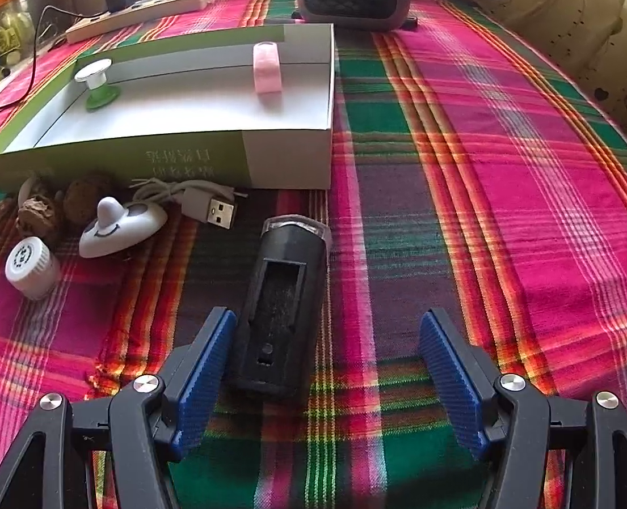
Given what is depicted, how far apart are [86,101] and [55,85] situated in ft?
0.118

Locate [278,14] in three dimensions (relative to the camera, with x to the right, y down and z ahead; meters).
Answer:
(-0.045, -0.291, 0.352)

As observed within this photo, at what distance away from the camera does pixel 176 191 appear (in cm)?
15.6

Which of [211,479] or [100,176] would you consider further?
[100,176]

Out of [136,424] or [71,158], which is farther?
[71,158]

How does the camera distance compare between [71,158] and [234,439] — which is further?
[71,158]

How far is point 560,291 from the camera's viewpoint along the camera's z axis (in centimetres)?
12.7

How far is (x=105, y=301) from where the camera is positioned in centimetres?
13.4

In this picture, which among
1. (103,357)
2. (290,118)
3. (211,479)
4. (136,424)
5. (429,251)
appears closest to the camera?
(136,424)

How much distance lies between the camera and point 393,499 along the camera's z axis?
0.291 ft

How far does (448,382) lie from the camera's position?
0.286 feet

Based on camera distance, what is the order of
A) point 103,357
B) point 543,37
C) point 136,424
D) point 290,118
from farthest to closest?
point 543,37, point 290,118, point 103,357, point 136,424

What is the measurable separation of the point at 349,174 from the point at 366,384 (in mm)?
104

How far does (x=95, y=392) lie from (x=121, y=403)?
6.2 cm

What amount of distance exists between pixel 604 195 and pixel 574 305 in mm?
98

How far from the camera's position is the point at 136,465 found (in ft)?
0.169

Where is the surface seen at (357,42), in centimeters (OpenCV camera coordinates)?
(4.0, -19.7, 28.1)

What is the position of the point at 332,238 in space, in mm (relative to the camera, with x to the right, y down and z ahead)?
(8, -7, 150)

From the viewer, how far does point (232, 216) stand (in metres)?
0.152

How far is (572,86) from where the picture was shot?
0.824ft

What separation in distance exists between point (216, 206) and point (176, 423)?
102 millimetres

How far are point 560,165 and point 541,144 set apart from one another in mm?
22

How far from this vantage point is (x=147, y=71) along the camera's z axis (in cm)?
24.8
